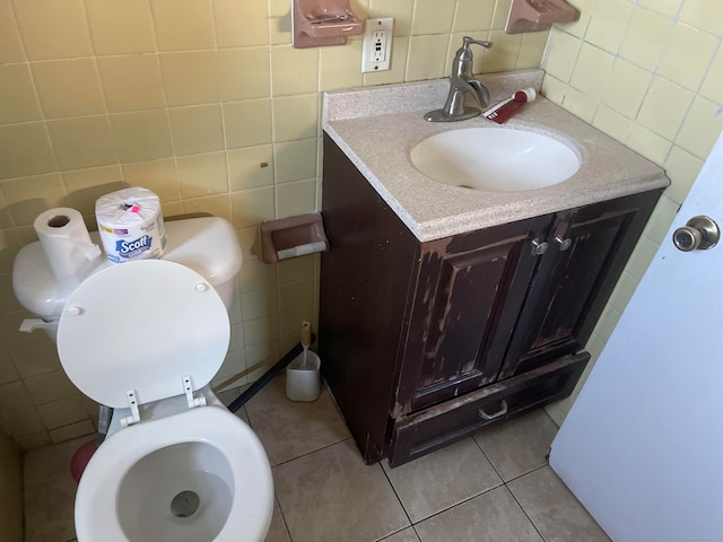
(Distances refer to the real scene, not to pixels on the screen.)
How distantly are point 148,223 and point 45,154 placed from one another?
0.27 metres

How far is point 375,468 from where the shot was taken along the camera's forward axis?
1.62 meters

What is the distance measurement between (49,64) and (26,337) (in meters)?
0.67

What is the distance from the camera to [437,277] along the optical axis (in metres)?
1.13

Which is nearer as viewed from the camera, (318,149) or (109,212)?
(109,212)

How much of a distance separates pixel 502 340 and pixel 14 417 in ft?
4.25

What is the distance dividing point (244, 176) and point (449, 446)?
0.98m

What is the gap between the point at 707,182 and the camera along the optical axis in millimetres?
1030

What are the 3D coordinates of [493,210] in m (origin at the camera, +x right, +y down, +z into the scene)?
(0.26, -0.12, 1.09)

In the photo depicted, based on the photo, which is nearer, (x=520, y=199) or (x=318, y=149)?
(x=520, y=199)

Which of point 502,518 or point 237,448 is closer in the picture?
point 237,448

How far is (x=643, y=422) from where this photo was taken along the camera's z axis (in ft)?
4.29

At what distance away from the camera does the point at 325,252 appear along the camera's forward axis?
1559 millimetres

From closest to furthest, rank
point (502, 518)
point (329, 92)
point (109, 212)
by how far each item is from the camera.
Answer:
point (109, 212), point (329, 92), point (502, 518)

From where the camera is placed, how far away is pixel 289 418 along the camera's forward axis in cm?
173

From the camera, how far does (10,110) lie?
3.43 ft

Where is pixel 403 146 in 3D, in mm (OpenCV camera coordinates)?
(96, -283, 1274)

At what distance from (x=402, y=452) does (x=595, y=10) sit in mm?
1195

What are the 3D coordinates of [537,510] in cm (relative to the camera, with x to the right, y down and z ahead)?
(49, 66, 156)

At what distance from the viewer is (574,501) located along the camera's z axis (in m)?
1.59

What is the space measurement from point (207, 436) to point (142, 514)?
22cm

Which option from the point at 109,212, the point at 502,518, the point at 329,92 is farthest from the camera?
the point at 502,518

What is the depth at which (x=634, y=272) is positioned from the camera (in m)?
1.42
